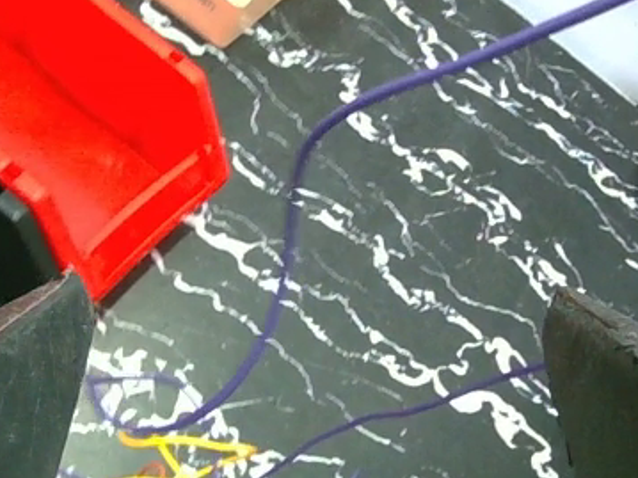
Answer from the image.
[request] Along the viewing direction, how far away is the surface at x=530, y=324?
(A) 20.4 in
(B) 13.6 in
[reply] A
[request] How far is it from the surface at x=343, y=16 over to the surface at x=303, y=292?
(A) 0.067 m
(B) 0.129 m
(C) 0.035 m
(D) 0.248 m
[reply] D
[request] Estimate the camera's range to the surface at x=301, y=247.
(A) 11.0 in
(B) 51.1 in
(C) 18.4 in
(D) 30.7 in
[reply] C
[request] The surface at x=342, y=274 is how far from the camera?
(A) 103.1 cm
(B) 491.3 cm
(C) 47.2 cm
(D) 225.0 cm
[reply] C
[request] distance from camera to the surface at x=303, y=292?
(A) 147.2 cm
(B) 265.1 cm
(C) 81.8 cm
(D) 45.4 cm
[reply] D
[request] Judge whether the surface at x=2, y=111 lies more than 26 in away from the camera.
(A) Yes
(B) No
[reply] B
